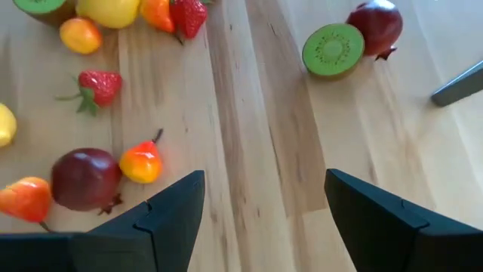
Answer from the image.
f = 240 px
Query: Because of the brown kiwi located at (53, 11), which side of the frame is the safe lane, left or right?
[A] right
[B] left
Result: A
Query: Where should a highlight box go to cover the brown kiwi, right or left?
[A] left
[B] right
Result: A
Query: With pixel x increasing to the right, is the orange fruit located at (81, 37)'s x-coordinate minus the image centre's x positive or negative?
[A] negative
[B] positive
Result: A
